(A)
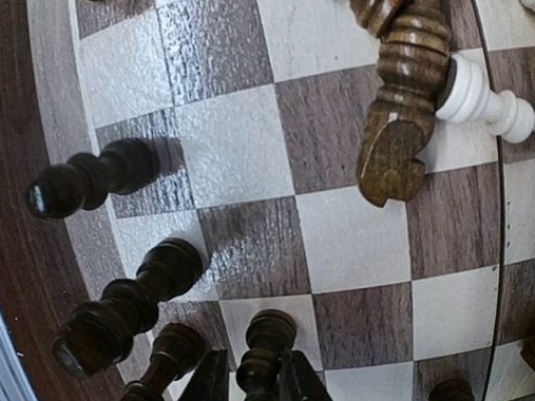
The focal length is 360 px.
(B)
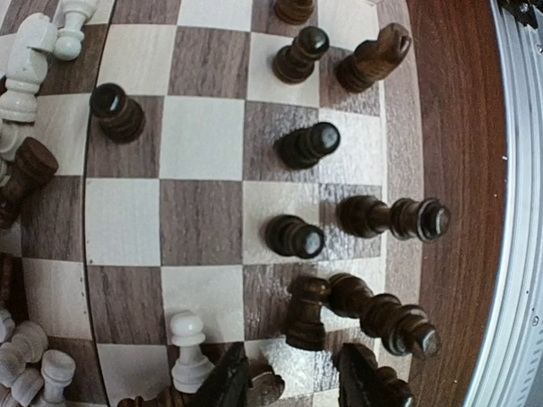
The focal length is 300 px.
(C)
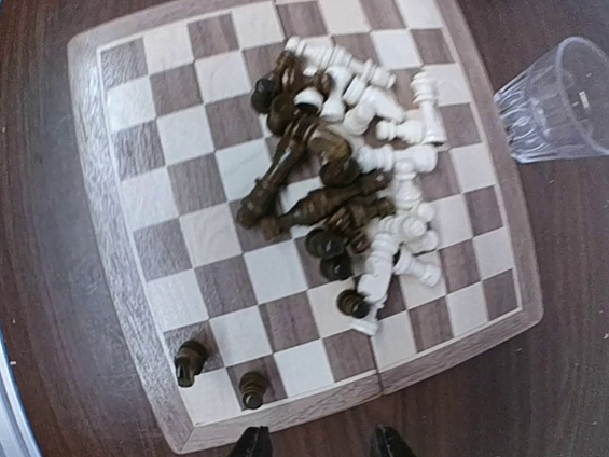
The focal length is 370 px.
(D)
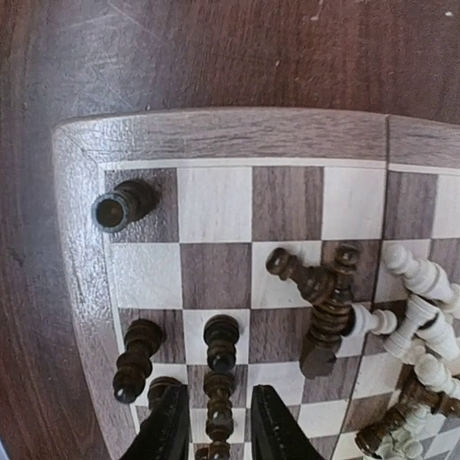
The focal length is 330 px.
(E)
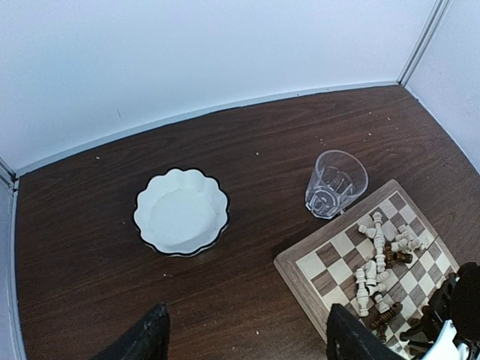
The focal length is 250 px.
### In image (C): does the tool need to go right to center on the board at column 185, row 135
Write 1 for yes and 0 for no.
0

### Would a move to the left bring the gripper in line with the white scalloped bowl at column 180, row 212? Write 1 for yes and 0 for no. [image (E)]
1

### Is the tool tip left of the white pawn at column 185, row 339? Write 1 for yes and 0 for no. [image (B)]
0

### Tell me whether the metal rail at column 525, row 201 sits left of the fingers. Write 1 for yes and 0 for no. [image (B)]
0

